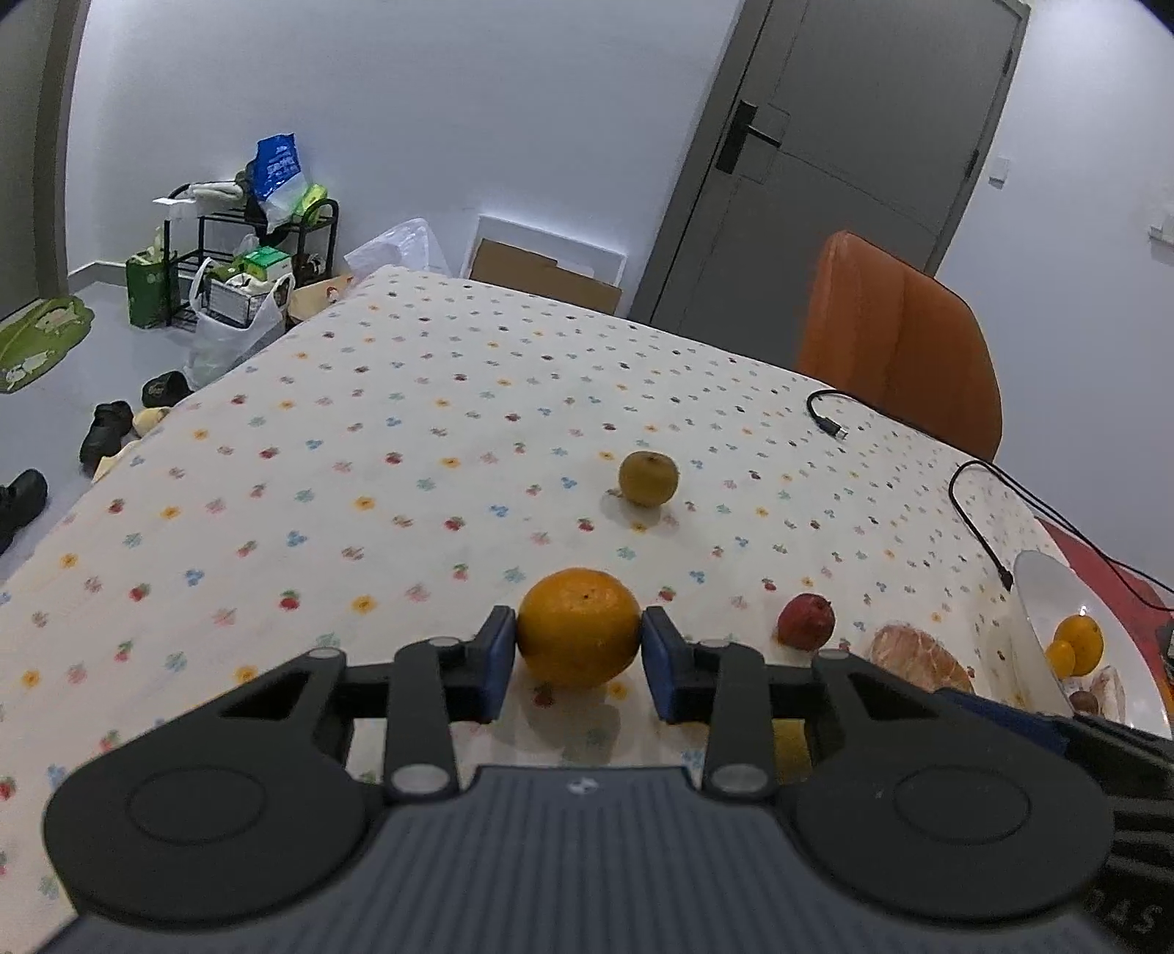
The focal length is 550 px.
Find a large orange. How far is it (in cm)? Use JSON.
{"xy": [580, 628], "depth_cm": 13.7}
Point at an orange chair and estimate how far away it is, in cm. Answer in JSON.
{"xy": [902, 345], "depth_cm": 63.9}
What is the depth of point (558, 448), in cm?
27.7
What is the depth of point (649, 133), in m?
1.315
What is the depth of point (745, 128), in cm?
126.5
